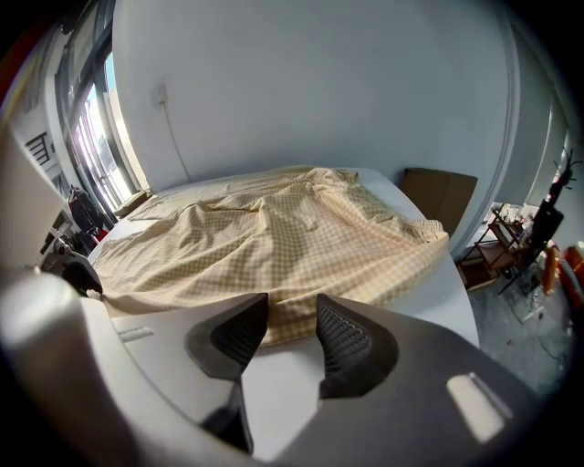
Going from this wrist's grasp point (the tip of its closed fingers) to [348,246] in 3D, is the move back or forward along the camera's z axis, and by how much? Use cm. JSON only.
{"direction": "forward", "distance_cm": 3.3}

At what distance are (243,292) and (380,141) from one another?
66.4 centimetres

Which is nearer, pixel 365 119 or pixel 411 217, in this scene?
pixel 411 217

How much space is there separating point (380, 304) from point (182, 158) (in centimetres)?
90.5

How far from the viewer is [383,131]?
1.364ft

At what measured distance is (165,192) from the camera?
0.589 metres

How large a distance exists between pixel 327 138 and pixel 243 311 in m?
0.593

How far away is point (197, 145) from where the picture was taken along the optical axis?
0.520m

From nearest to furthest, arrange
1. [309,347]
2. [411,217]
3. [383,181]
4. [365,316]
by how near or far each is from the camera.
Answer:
[365,316], [309,347], [411,217], [383,181]

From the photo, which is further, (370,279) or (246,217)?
(246,217)

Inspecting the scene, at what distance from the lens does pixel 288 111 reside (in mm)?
421

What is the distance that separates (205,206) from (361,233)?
0.890 ft

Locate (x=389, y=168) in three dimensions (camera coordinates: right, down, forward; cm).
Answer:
(43.5, -27.2, 50.4)

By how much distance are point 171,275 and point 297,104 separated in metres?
0.607

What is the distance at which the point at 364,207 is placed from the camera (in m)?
0.163

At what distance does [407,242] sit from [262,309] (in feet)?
0.508

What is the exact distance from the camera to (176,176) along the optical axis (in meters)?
0.630

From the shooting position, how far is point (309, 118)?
429mm

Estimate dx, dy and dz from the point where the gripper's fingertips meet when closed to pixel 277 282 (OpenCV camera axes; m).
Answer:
(-0.005, -0.004, 0.016)

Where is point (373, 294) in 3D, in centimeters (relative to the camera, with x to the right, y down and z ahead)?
(6.3, 4.9, 9.0)

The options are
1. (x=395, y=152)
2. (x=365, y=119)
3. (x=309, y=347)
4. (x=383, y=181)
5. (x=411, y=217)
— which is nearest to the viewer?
(x=309, y=347)

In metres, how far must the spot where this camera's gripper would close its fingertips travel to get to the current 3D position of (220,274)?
0.069

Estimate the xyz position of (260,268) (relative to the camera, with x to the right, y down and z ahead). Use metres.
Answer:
(-0.030, 0.039, 0.132)

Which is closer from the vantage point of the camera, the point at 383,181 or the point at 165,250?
the point at 165,250

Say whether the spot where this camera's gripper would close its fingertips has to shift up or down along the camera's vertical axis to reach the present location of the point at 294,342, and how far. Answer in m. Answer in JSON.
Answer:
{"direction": "down", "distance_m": 0.032}

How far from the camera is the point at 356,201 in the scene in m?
0.174

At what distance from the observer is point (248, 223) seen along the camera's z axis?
210 mm
